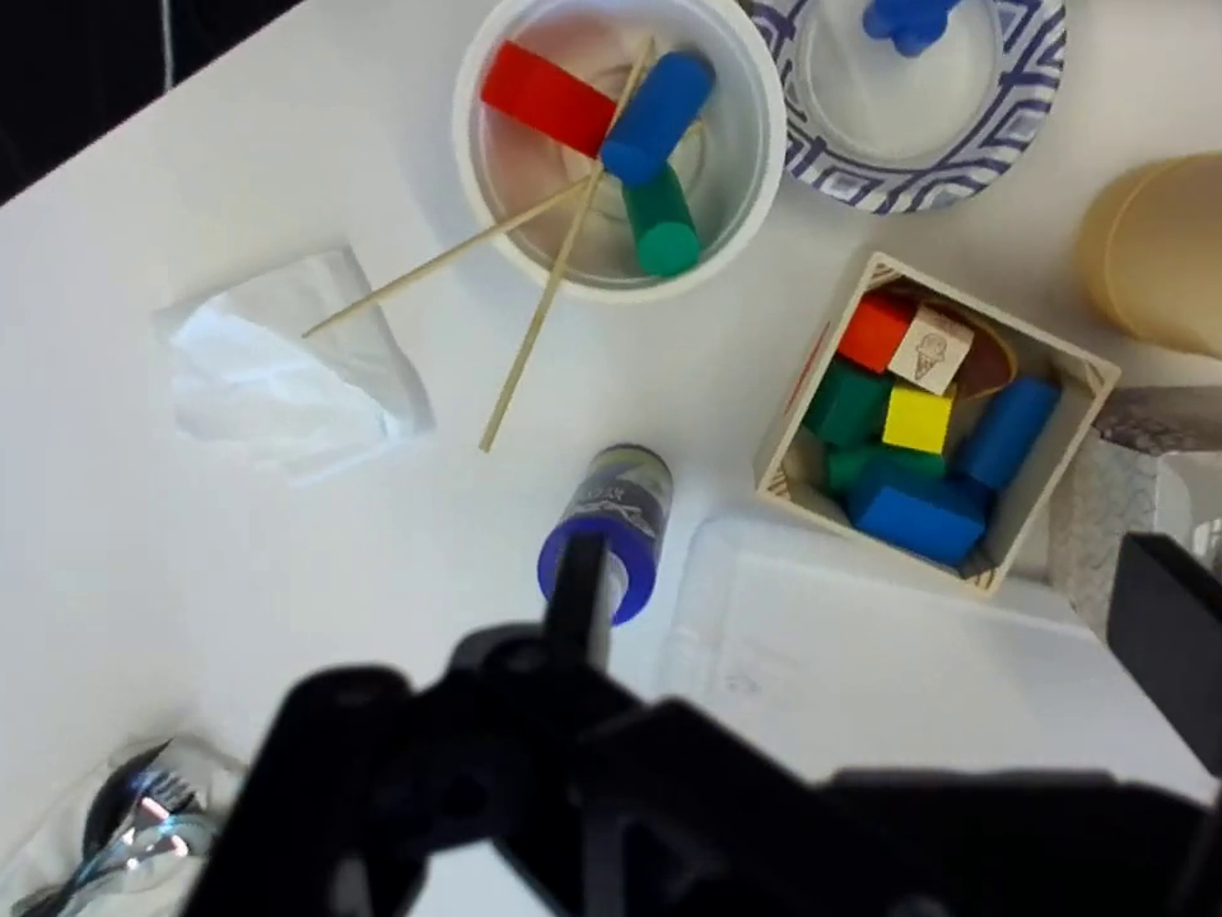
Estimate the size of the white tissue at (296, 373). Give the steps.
True size ≈ 13.1 cm
Endpoints: (176, 418), (394, 338)
Apparent size = √((394 - 176)² + (418 - 338)²) = 232 px
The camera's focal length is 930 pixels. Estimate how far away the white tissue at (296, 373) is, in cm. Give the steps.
Distance = focal length × true size / apparent size = 930 × 13.1 / 232 = 52.5 cm
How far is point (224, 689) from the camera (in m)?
0.567
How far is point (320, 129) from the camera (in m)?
0.485
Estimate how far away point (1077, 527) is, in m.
0.486
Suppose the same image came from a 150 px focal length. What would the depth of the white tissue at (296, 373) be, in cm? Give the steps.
Distance = focal length × true size / apparent size = 150 × 13.1 / 232 = 8.5 cm
